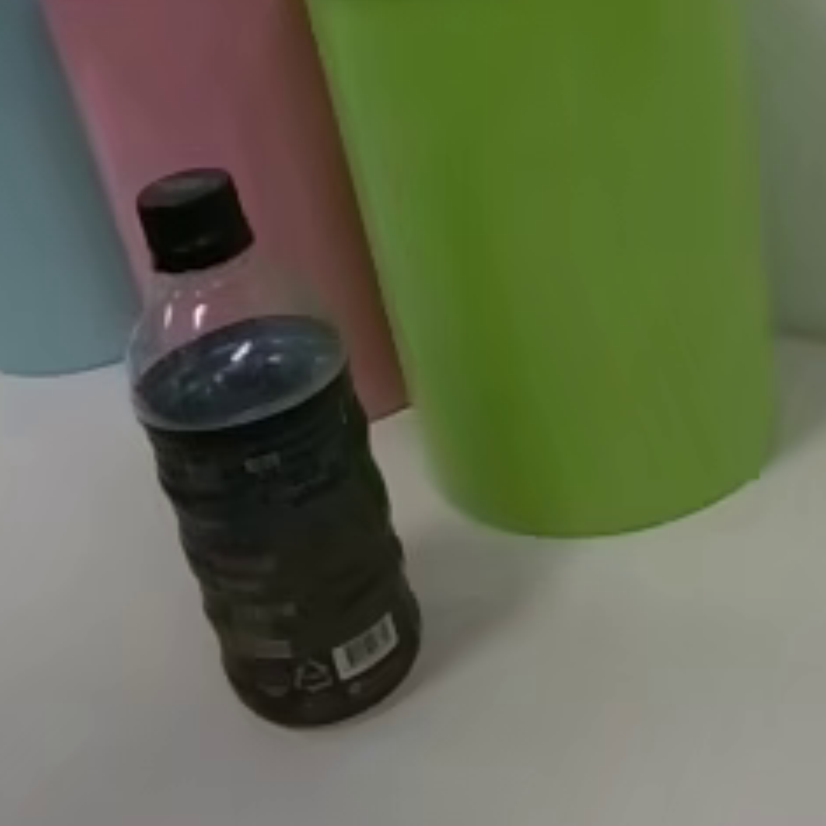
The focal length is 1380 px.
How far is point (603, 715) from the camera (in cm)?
43.6
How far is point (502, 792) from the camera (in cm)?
41.4
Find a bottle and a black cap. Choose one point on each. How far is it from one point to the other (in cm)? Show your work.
Bottle: at (260, 439), depth ~ 40.8 cm
Black cap: at (183, 222), depth ~ 39.9 cm
Gap across the image ~ 6.7 cm
Depth gap = 40.8 - 39.9 = 0.9 cm
Total distance = sqrt(gap across the image**2 + depth gap**2) = sqrt(6.7**2 + 0.9**2) = 6.8 cm
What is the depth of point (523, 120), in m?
0.452
